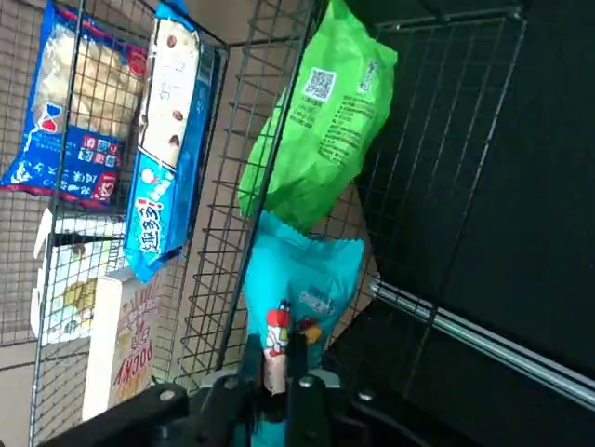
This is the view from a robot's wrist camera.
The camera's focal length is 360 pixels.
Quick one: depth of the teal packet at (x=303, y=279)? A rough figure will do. approx. 0.17 m
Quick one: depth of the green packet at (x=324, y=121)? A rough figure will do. approx. 0.19 m
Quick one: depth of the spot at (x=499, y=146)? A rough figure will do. approx. 0.54 m
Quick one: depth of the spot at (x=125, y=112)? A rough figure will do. approx. 0.43 m
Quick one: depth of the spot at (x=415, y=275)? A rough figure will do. approx. 0.88 m
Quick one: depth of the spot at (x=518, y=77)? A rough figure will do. approx. 0.47 m
